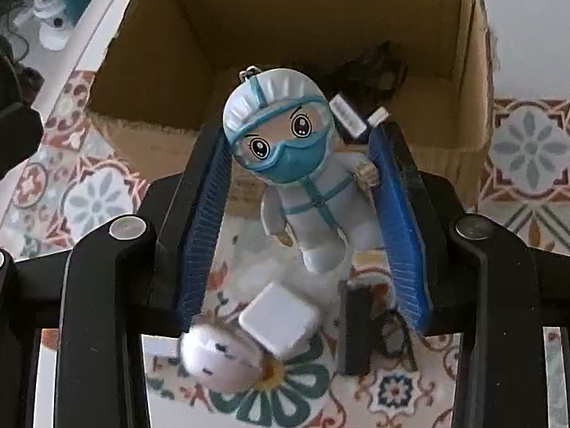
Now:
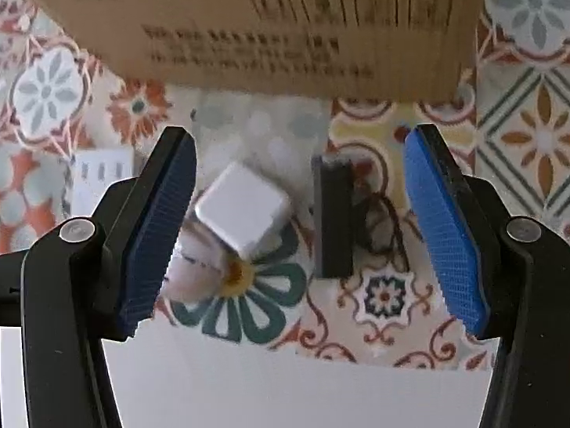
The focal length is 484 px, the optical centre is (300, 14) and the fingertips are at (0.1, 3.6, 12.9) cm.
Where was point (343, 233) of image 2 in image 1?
[362, 341]
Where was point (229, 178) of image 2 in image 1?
[268, 295]
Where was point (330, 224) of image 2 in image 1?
[352, 333]
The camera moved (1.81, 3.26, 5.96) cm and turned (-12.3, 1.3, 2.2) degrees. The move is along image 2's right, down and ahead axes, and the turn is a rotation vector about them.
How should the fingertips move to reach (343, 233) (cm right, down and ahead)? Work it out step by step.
Match in image 1: (362, 341)
Lens distortion: too large to triangulate
Depth ≈ 23.6 cm
Right of the camera ≈ 2.3 cm
Down from the camera ≈ 11.5 cm
Offset = (right, down, depth) - fingertips = (2.3, 11.5, 23.6) - (0.1, 3.6, 12.9) = (2.2, 7.9, 10.7) cm
Between the fingers? no
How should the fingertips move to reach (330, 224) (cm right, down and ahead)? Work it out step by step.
Match in image 1: (352, 333)
Lens distortion: too large to triangulate
Depth ≈ 23.9 cm
Right of the camera ≈ 1.6 cm
Down from the camera ≈ 11.1 cm
Offset = (right, down, depth) - fingertips = (1.6, 11.1, 23.9) - (0.1, 3.6, 12.9) = (1.5, 7.5, 11.0) cm
Between the fingers? no
